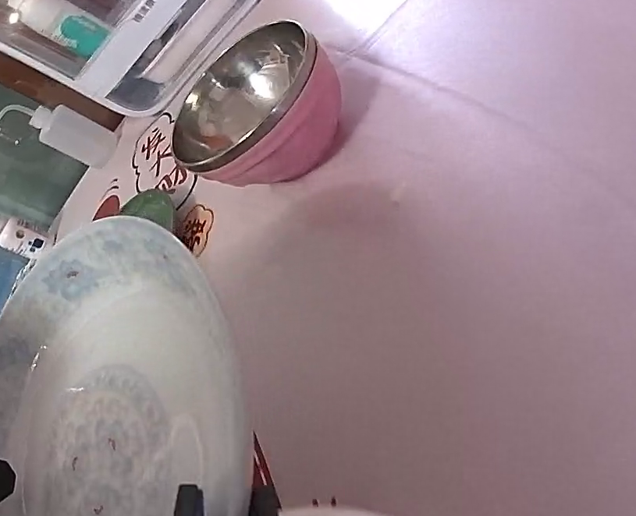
Verify: the spot at pixel <402, 249> has smaller depth from the camera than the spot at pixel <276, 51>. Write 1 for yes and 0 for no.
Answer:
1
Is the spot at pixel <202, 11> at a shallower depth than the spot at pixel <236, 496>? Write 1 for yes and 0 for no.
Answer:
0
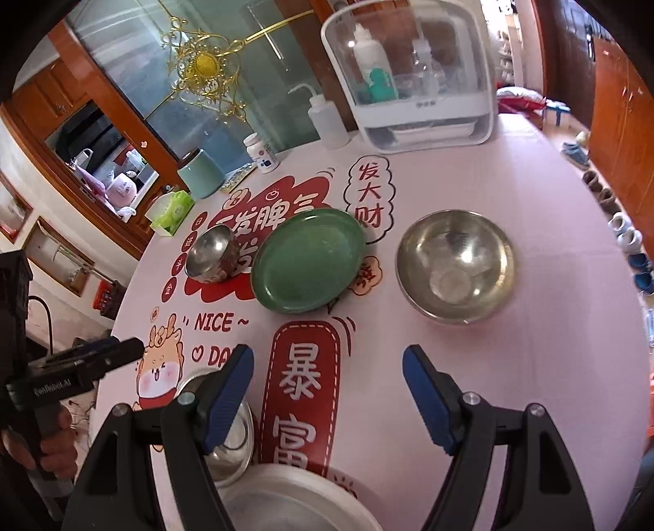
Verify: the spot at pixel <386, 360> has smaller depth from the camera than the spot at pixel <365, 159>. Write 1 for yes and 0 for no.
Answer:
1
Is the spot at pixel <428, 391> at a shallower depth than the spot at pixel <357, 470>? Write 1 for yes and 0 for no.
Answer:
1
